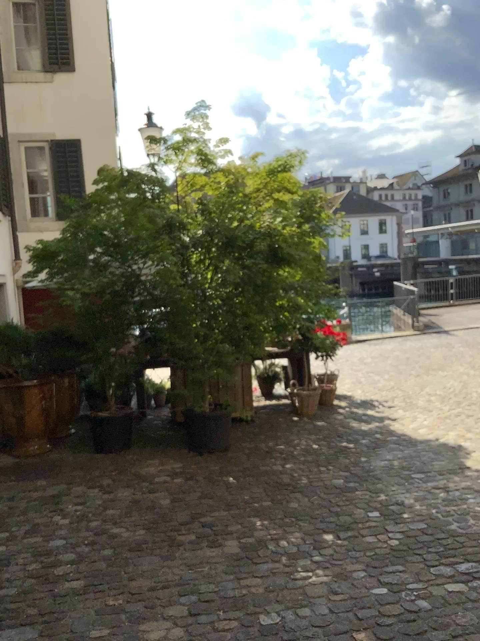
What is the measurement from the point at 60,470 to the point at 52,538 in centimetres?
151

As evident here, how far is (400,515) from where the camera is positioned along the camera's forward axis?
3.46 m

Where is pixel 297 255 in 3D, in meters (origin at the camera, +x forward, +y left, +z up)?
(4.97, -0.52, 0.58)

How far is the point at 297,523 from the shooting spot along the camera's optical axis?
3420mm

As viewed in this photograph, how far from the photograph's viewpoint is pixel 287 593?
261 centimetres

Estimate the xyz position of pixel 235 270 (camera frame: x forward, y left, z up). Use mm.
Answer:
(4754, 53, 426)

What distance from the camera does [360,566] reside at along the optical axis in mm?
2840

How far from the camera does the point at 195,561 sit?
2.98 metres

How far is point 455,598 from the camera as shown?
2.51 m

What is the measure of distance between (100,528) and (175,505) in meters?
0.55

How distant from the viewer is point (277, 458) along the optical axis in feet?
15.7

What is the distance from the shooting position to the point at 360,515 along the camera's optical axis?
11.5ft

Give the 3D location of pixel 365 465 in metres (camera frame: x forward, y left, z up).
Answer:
(4.47, -1.03, -1.22)

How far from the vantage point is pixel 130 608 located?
2.54m
